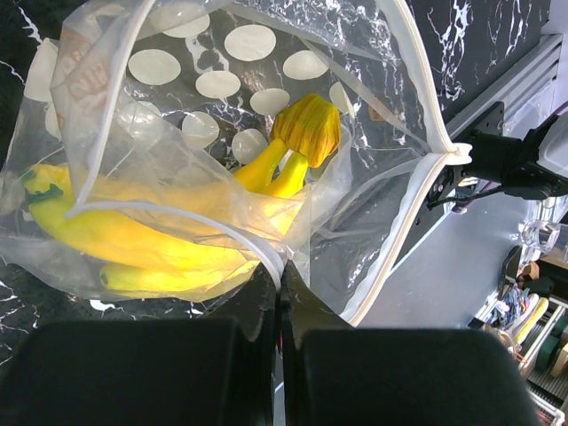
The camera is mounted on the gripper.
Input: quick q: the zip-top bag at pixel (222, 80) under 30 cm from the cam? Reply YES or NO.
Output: YES.
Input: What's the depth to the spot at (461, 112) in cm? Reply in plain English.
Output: Relative to the camera, the spot at (461, 112) sits at a depth of 47.5 cm.
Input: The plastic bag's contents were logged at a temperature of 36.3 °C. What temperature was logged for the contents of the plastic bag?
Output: 36.3 °C
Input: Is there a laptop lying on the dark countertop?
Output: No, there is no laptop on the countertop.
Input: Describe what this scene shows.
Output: A clear plastic bag with pale oval spots lies open on a dark surface with white marble-like veins, with yellow bananas in and around it. Dark gripper fingers reach in from the bottom edge. On the right there is a black device and a grey surface, with assorted clutter beyond it.
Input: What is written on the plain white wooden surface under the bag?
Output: The surface under the bag isn't plain white; it is dark with white marble-like veins.
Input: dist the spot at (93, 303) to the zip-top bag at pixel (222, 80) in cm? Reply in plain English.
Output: The spot at (93, 303) and the zip-top bag at pixel (222, 80) are 18.6 cm apart.
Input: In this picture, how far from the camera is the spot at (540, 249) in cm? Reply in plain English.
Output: The spot at (540, 249) appears at a camera distance of 80.9 cm.
